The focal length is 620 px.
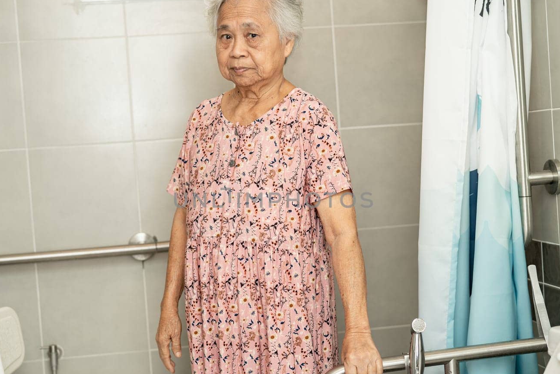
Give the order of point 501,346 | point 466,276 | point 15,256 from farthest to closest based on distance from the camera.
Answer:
1. point 15,256
2. point 466,276
3. point 501,346

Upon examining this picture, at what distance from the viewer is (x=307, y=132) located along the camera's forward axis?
4.75 ft

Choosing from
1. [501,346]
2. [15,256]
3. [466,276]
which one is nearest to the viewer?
[501,346]

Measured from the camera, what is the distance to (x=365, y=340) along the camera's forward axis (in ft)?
4.18

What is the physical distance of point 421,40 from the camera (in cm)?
206

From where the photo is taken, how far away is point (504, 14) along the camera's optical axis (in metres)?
1.50

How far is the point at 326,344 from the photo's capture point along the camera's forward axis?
1.49 metres

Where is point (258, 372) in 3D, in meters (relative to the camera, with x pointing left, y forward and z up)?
(0.05, 1.46, -0.44)

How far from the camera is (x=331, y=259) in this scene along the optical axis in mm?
1579

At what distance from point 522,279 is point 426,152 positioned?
0.38m

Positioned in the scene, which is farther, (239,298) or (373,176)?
(373,176)

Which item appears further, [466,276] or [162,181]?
[162,181]

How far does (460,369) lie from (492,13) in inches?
33.7

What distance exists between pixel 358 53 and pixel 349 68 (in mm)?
55

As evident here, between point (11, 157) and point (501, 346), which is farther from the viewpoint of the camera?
point (11, 157)

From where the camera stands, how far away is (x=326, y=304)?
1498 millimetres

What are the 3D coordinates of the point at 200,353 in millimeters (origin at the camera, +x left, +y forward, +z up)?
(197, 1526, -414)

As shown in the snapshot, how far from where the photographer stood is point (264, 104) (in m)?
1.52

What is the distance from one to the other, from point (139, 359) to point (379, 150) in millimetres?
1047

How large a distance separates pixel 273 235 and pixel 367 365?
377mm

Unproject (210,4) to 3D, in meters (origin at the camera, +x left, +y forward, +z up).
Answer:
(0.17, 1.55, 0.45)

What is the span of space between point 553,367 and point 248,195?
73 centimetres

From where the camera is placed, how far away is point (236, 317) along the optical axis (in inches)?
57.5
